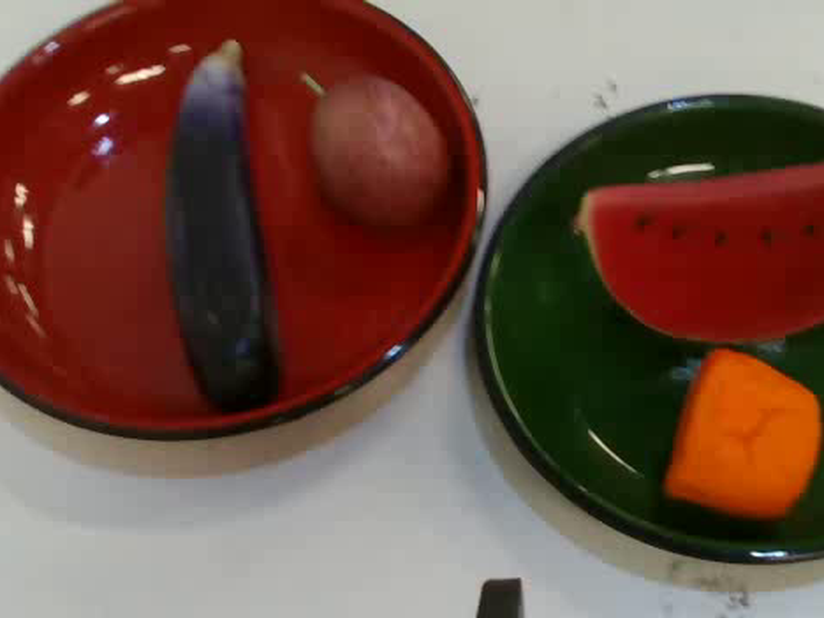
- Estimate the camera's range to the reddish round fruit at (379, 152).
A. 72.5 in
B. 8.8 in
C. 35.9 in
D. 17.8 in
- D. 17.8 in
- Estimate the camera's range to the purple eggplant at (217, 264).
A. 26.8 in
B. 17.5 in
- B. 17.5 in
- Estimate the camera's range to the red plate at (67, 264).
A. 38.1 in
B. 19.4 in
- B. 19.4 in
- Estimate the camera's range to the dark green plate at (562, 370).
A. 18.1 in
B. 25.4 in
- A. 18.1 in
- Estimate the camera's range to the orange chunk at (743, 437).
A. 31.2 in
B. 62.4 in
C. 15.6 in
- C. 15.6 in
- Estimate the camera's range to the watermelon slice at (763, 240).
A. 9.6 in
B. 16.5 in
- B. 16.5 in
